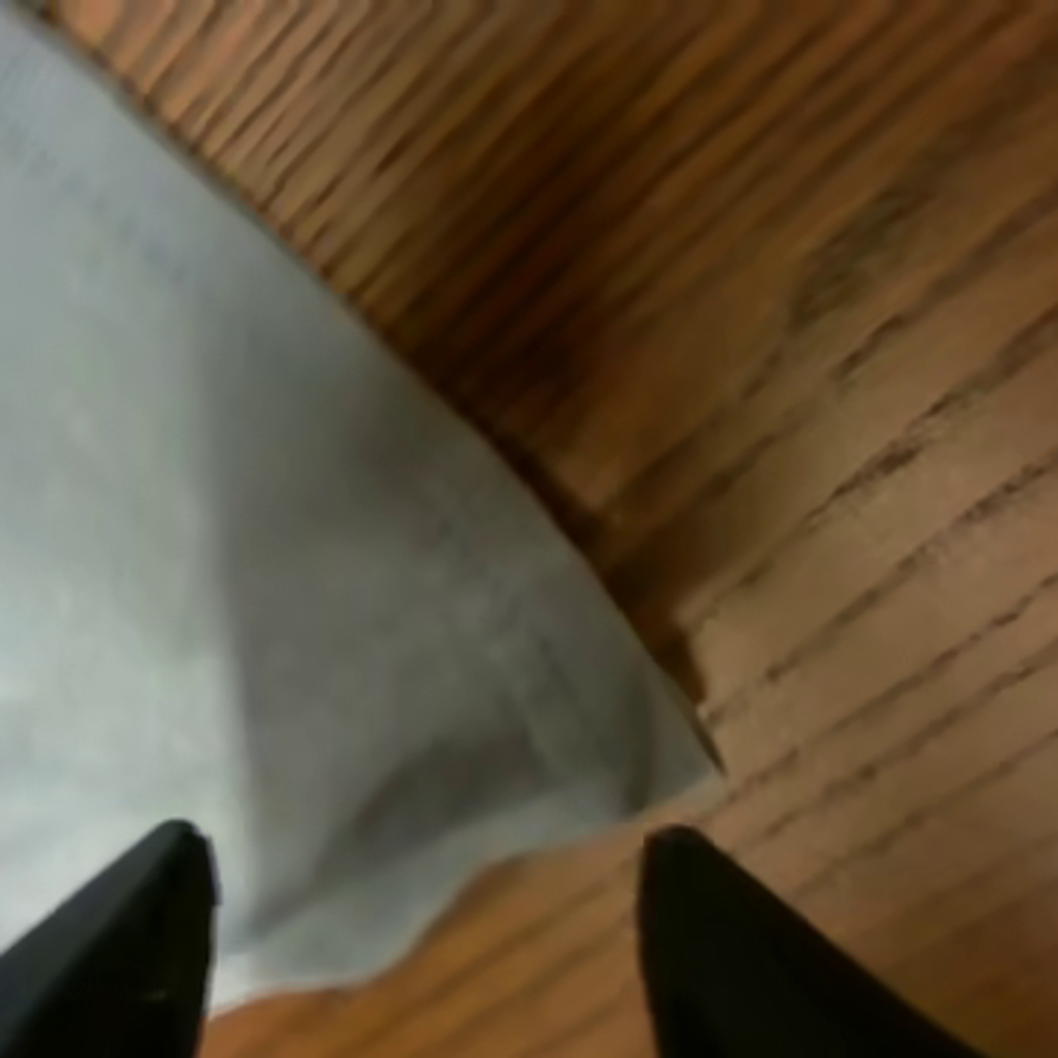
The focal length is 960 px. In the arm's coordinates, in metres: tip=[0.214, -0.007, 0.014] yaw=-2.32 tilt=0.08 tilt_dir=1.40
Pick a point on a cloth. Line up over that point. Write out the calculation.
Cloth: at (16, 556)
Where the gripper would land: (437, 721)
Gap right in the image ~ -0.050 m
Gap up in the image ~ 0.019 m
Image right, in the arm's axes = (cos(yaw), sin(yaw)) = (cos(-2.32), sin(-2.32)) = (-0.681, -0.732)
Image up, in the arm's axes = (-sin(yaw), cos(yaw)) = (0.732, -0.681)
Move = gap right * image right + gap up * image up = -0.050 * (-0.681, -0.732) + 0.019 * (0.732, -0.681) = (0.048, 0.024) m
New position = tip + move = (0.214, -0.007) + (0.048, 0.024) = (0.262, 0.017) m
Length of the move = sqrt(0.048**2 + 0.024**2) = 0.054 m
Lined up to begin with (within 0.02 m)? 0.054 >= 0.02, so no
